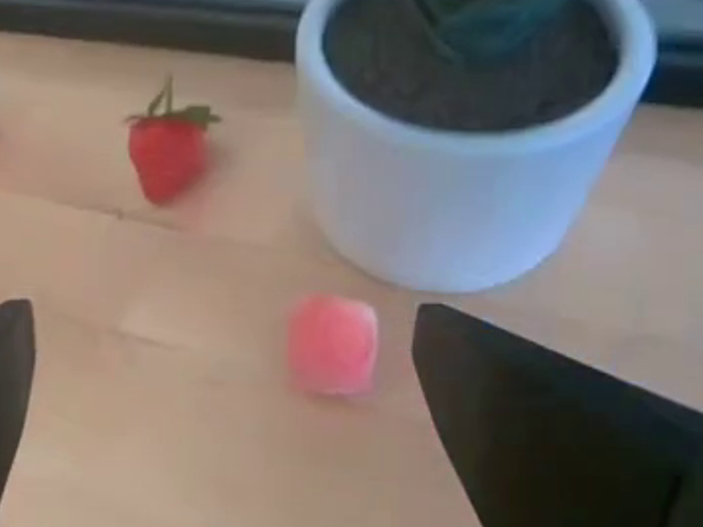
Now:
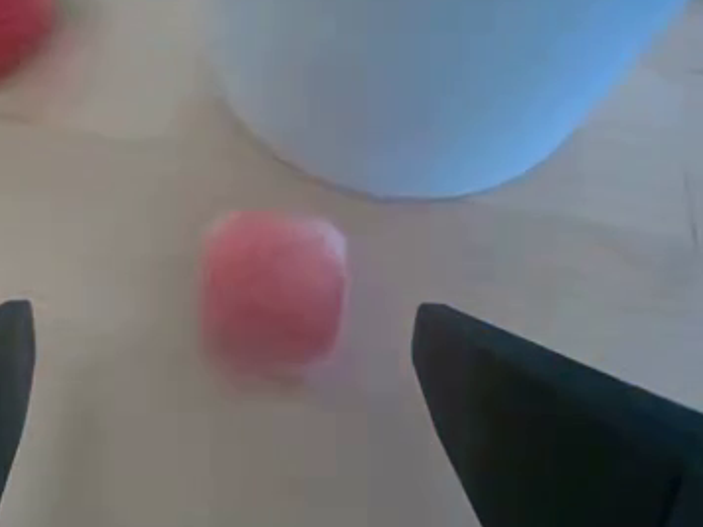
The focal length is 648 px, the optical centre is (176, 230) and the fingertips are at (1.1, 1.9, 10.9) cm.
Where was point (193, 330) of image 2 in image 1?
[281, 371]
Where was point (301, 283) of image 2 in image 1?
[346, 342]
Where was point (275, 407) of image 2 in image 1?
[331, 423]
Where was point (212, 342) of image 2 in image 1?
[292, 379]
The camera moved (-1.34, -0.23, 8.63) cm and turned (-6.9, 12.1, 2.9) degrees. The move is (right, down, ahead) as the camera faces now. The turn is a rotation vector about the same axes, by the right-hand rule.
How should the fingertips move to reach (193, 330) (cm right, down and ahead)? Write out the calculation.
In image 1: (281, 371)
Lens distortion: small
With the camera's turn undone = (281, 371) rotated by (6.9, -12.1, -2.9) degrees = (147, 288)
Disparity in x = 147 − 193 = -46 px
Pixels from centre = 147 − 176 = -29 px
Depth = (focal length × move right − pixels from centre × move ahead) ÷ disparity = (648 × (-1.34) − (-29) × 8.63) ÷ (-46) = (-868.32 − (-250.27)) ÷ (-46) = -618.05 ÷ (-46) = 13.4 cm
Right of the camera = (x − centre x) × depth ÷ focal length = (193 − 176) × 13.4 ÷ 648 = 0.4 cm
Down from the camera = (y − centre y) × depth ÷ focal length = (330 − 230) × 13.4 ÷ 648 = 2.1 cm
From the fingertips = (right, down, depth) − fingertips = (0.4, 2.1, 13.4) − (1.1, 1.9, 10.9) = (-0.7, 0.2, 2.5) cm
Between the fingers? no
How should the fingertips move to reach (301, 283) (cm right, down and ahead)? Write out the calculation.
In image 1: (346, 342)
Lens distortion: small
With the camera's turn undone = (346, 342) rotated by (6.9, -12.1, -2.9) degrees = (207, 255)
Disparity in x = 207 − 301 = -94 px
Pixels from centre = 207 − 176 = 31 px
Depth = (focal length × move right − pixels from centre × move ahead) ÷ disparity = (648 × (-1.34) − 31 × 8.63) ÷ (-94) = (-868.32 − 267.53) ÷ (-94) = -1135.85 ÷ (-94) = 12.1 cm
Right of the camera = (x − centre x) × depth ÷ focal length = (301 − 176) × 12.1 ÷ 648 = 2.3 cm
Down from the camera = (y − centre y) × depth ÷ focal length = (283 − 230) × 12.1 ÷ 648 = 1.0 cm
From the fingertips = (right, down, depth) − fingertips = (2.3, 1.0, 12.1) − (1.1, 1.9, 10.9) = (1.2, -0.9, 1.2) cm
Between the fingers? maybe
